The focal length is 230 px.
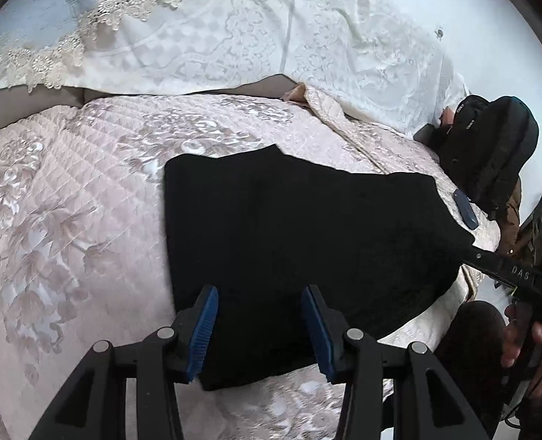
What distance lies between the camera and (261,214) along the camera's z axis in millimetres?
190

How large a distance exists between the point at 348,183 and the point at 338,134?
0.223m

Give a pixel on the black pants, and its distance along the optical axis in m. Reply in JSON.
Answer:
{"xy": [300, 235], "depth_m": 0.187}

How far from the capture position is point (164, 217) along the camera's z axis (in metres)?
0.172

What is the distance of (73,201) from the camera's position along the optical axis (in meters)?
0.159

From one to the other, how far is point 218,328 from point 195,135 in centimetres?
25.6

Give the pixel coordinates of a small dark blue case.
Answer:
(465, 210)

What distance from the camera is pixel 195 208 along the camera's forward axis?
17.9 cm

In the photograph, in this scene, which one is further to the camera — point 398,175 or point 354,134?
point 354,134

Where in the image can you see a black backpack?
(491, 151)

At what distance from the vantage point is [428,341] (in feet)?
0.547

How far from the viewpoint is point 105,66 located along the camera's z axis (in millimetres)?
296

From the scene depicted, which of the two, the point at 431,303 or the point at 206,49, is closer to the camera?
the point at 431,303

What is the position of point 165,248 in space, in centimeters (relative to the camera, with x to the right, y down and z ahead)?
(-7.9, 2.1, 15.6)

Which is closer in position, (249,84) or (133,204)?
(133,204)

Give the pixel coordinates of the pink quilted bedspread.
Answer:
(60, 217)

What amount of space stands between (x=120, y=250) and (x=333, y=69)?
2.116ft

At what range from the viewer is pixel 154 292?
130mm

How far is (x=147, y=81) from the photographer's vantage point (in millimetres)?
358

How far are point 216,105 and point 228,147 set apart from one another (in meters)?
0.173

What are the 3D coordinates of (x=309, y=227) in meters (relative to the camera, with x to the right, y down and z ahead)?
(0.033, 0.007, 0.196)
